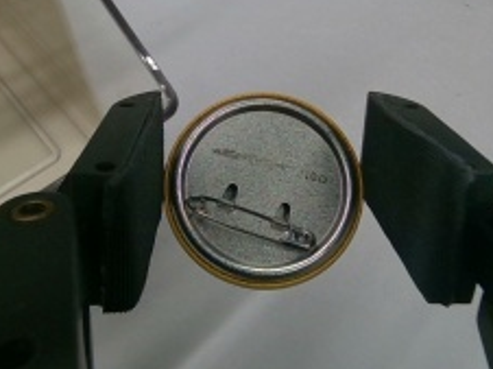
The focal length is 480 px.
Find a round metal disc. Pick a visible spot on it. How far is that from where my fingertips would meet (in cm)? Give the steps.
Where the fingertips would meet: pixel (275, 135), depth ≈ 11.2 cm
Round metal disc: pixel (262, 182), depth ≈ 10.5 cm
Ahead = object depth − fingertip depth = 10.5 − 11.2 = -0.7 cm
Right of the fingertips ≈ -0.3 cm
Down from the fingertips ≈ 1.0 cm
Straight-line distance = √(ahead² + right² + down²) = √((-0.7)² + (-0.3)² + 1.0²) = 1.3 cm
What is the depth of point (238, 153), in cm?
10.8
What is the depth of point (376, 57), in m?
0.230
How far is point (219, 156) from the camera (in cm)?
10.8
